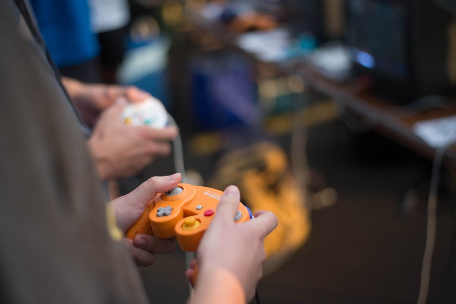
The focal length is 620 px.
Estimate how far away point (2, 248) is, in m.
0.462
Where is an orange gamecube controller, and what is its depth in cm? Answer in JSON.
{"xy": [183, 215], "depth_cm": 65.2}
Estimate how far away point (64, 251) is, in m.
0.477
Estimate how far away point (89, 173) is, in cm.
49.4
